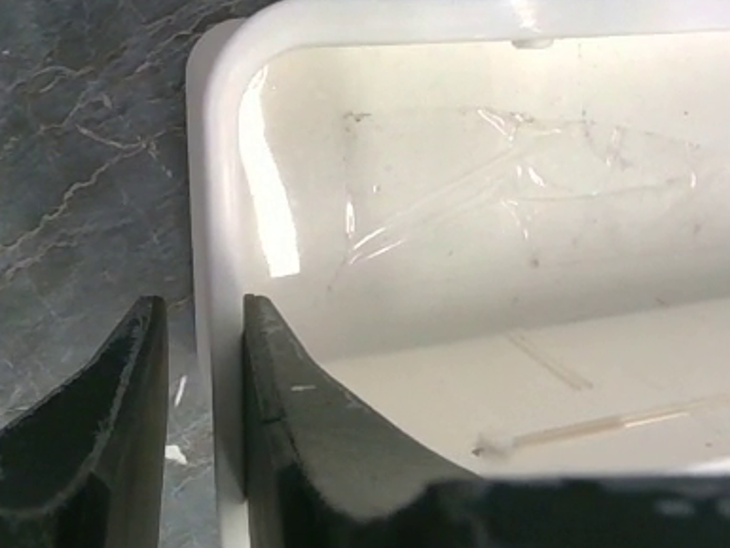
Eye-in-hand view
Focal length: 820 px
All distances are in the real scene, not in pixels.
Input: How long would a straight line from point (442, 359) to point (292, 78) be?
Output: 0.078 m
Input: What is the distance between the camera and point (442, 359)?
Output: 0.207 m
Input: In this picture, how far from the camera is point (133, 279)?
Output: 0.178 m
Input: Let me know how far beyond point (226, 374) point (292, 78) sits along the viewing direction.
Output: 0.043 m
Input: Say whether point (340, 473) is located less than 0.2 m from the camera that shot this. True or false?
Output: true
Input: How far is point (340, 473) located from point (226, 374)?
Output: 0.056 m
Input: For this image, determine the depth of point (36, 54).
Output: 0.152 m
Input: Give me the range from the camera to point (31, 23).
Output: 0.150 m
